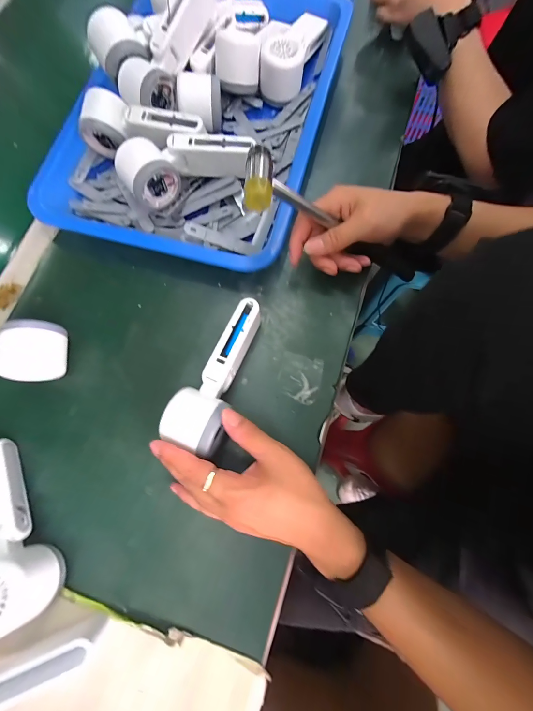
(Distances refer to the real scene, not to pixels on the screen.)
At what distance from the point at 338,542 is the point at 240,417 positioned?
131 mm

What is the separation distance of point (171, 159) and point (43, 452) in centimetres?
36.7

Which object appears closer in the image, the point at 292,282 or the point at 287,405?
the point at 287,405

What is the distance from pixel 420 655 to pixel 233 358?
0.280 metres

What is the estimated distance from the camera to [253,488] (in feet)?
0.766

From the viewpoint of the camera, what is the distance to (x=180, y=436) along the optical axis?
0.262 m

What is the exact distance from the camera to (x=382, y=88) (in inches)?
16.64

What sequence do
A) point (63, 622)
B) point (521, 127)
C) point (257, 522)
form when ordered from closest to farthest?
point (257, 522) → point (63, 622) → point (521, 127)

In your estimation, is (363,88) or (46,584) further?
(363,88)

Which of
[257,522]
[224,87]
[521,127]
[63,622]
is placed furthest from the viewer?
[224,87]

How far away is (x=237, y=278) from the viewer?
1.161 feet

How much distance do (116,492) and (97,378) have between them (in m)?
0.127

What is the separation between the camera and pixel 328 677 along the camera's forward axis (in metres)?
0.669

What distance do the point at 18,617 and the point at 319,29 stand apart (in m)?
0.797

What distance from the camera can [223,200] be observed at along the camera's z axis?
36.8 centimetres

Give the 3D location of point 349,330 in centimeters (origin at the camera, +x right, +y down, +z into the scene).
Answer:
(9.6, -2.9, 33.1)

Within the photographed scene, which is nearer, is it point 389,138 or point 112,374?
point 112,374

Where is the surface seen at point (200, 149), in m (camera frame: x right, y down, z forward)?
(-0.077, -0.240, 0.333)

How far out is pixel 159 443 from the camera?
0.842ft

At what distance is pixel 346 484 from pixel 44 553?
29.24 inches

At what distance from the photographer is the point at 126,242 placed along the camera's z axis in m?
0.335

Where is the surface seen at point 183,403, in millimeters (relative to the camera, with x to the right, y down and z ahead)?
(-80, 46, 275)

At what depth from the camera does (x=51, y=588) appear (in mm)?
261
